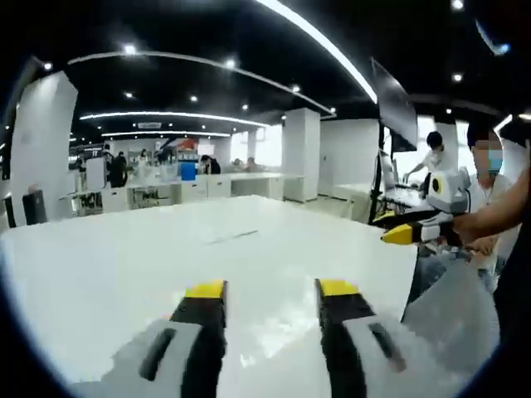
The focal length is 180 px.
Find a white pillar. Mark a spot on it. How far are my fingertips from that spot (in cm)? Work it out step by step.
Where the fingertips would meet: at (266, 267), depth ≈ 12.4 cm
White pillar: at (301, 133), depth ≈ 456.6 cm
Forward = object depth - fingertip depth = 456.6 - 12.4 = 444.2 cm
Right of the fingertips ≈ 87.6 cm
Down from the fingertips ≈ -189.7 cm
Distance = √(forward² + right² + down²) = √(444.2² + 87.6² + (-189.7)²) = 490.9 cm
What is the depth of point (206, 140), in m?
5.715
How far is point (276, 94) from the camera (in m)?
3.921
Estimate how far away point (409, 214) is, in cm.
26.0
